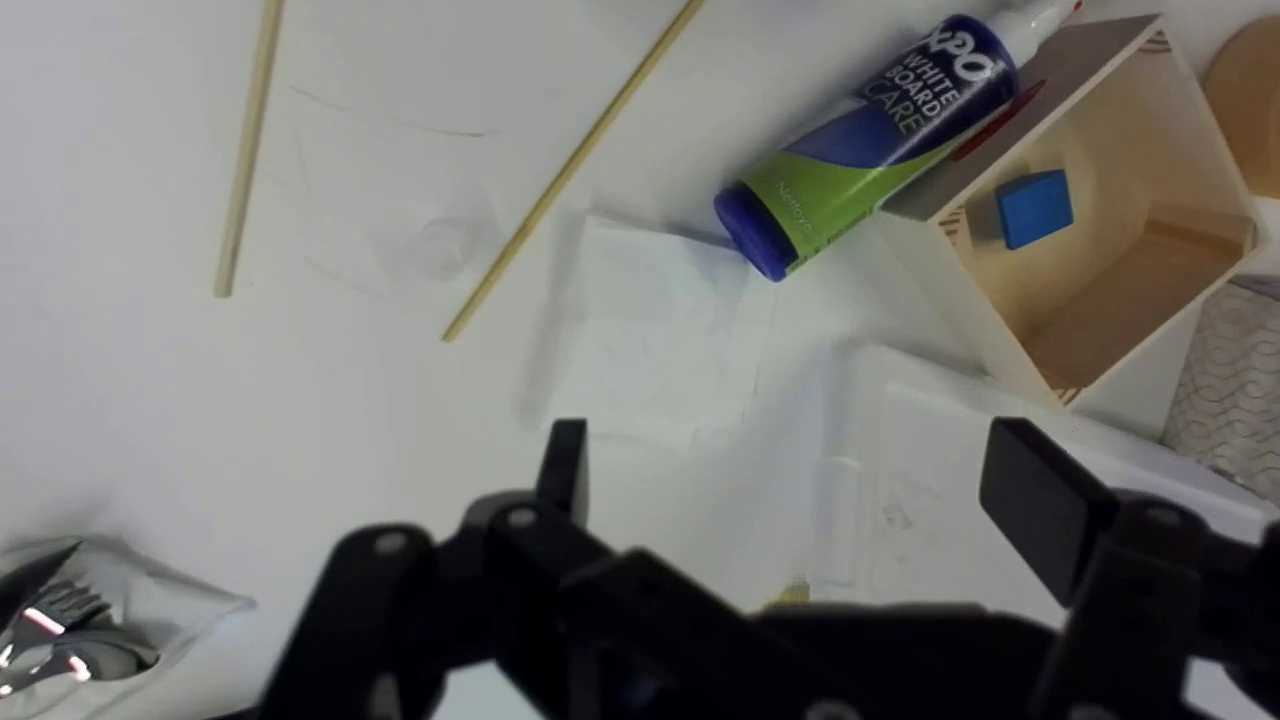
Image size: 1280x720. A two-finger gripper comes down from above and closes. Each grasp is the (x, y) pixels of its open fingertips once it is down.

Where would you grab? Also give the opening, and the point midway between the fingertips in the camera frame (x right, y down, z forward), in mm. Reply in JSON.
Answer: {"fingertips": [[974, 228], [1072, 184]], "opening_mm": 59, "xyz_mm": [204, -84, 395]}

